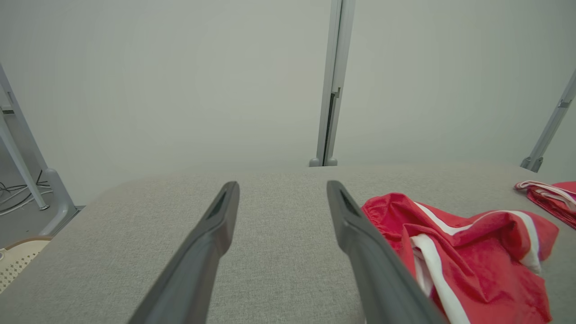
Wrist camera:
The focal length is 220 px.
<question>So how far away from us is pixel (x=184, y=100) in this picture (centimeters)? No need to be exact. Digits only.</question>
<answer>70</answer>
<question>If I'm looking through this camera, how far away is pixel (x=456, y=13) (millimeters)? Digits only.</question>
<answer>663</answer>
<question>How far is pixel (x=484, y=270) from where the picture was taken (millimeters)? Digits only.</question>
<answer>225</answer>
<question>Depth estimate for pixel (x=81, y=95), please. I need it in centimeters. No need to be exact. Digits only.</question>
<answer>65</answer>
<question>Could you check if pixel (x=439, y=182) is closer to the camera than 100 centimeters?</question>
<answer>Yep.</answer>
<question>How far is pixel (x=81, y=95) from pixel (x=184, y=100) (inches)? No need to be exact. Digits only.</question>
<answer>12</answer>
